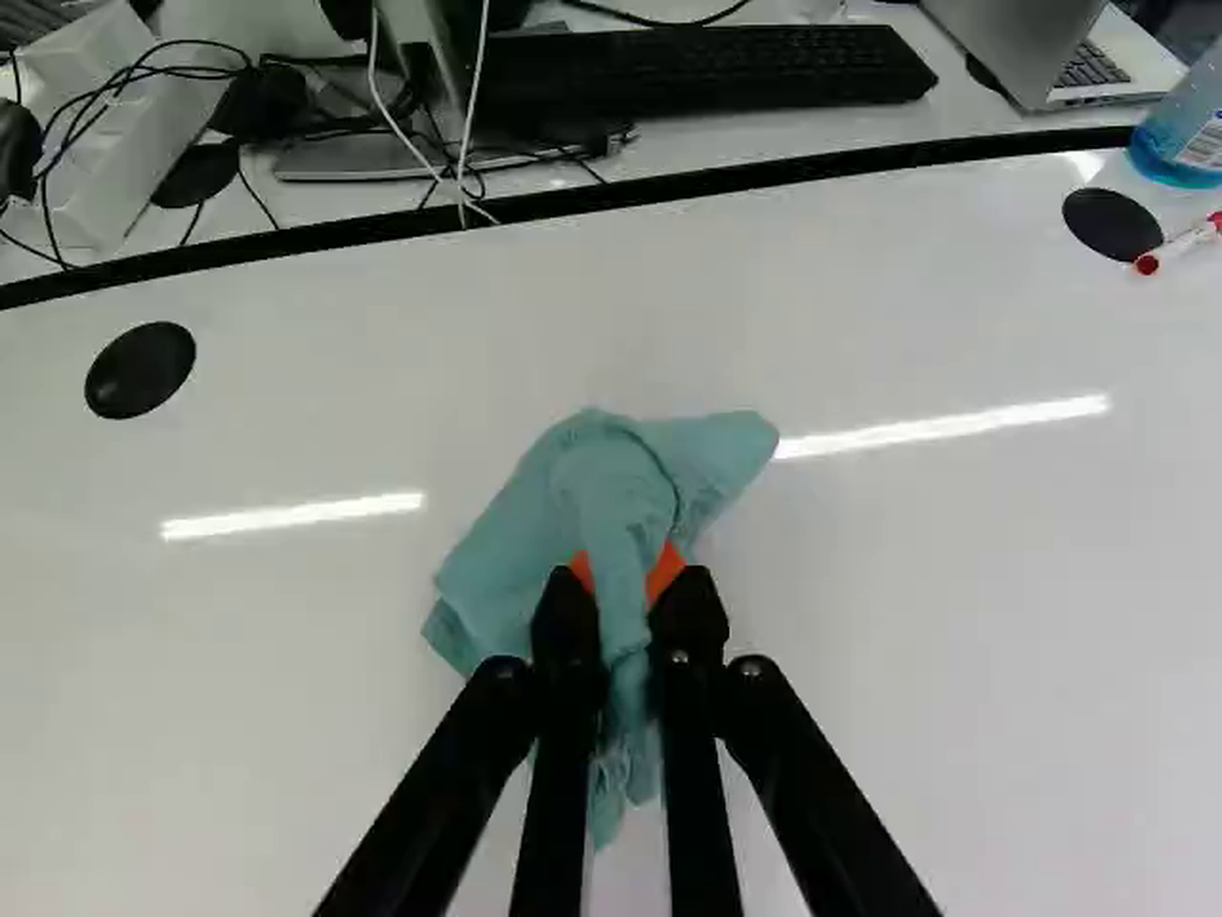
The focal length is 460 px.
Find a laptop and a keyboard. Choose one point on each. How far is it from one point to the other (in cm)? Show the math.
Laptop: pixel (1051, 50), depth: about 38.3 cm
Keyboard: pixel (705, 69), depth: about 41.8 cm
Difference across the image: about 30.7 cm
Depth difference = 41.8 - 38.3 = 3.5 cm
Total distance = sqrt(difference across the image^2 + depth difference^2) = sqrt(30.7^2 + 3.5^2) = 30.9 cm
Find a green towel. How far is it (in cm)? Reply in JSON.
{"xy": [617, 516], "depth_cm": 15.2}
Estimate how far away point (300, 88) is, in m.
0.438
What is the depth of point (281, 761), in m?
0.255
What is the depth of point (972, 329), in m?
0.347
